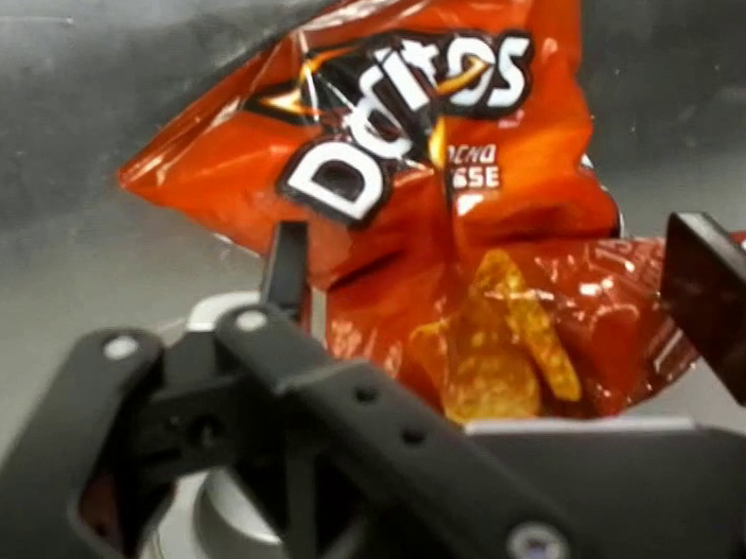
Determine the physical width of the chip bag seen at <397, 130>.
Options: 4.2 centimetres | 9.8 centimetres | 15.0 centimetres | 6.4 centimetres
6.4 centimetres
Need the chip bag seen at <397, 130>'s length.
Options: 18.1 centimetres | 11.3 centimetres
11.3 centimetres
